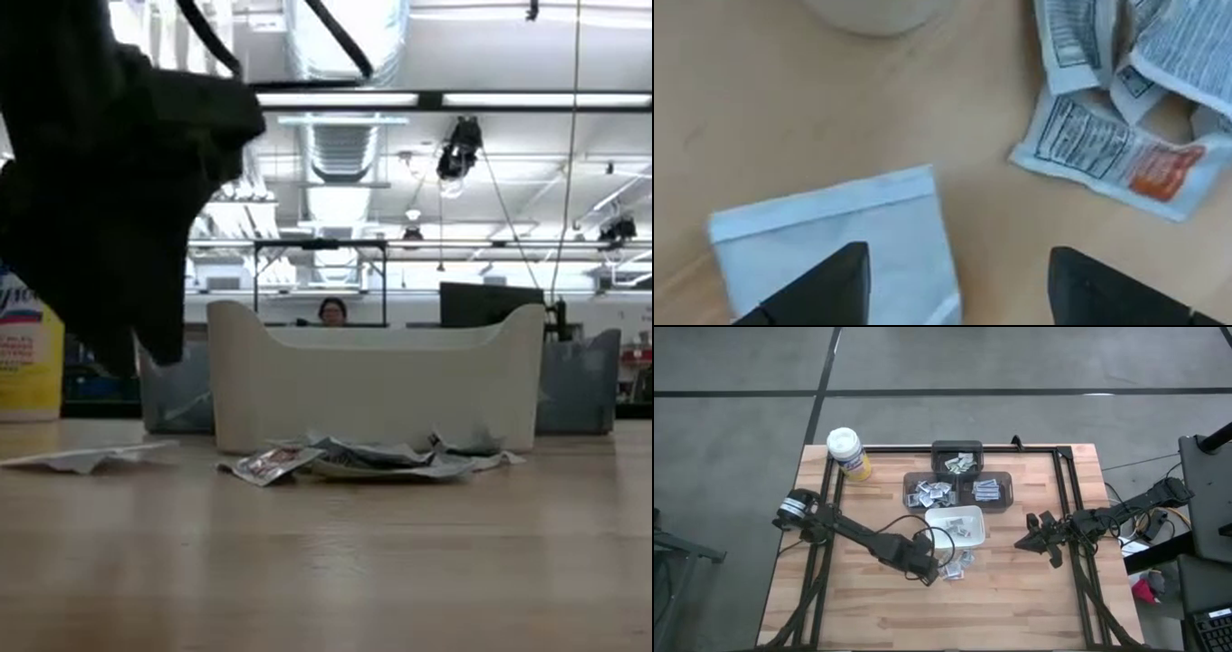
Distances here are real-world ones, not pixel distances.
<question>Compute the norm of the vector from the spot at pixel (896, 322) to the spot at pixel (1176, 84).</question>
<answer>Straight line: 10.8 centimetres.</answer>
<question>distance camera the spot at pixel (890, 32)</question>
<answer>I'd say 14.4 centimetres.</answer>
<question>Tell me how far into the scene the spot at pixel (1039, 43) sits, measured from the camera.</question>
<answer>About 15.7 centimetres from the camera.</answer>
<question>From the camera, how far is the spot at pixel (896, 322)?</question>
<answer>Close to 15.3 centimetres.</answer>
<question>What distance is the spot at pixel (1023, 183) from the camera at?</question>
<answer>Estimated at 15.8 centimetres.</answer>
